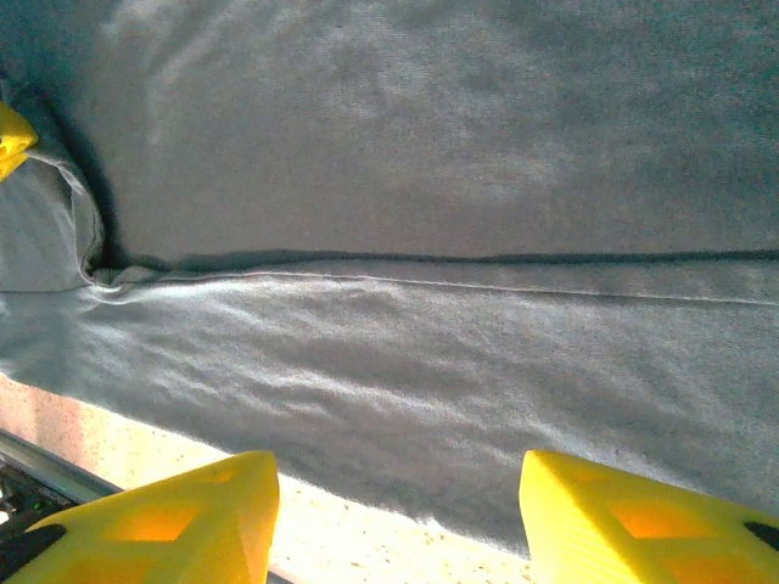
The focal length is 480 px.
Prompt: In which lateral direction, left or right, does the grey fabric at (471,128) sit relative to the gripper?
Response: right

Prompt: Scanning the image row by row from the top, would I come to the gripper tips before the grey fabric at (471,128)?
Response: no

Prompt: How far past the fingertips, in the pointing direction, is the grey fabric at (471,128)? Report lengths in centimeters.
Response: 11.3

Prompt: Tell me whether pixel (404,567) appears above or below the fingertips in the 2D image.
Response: below

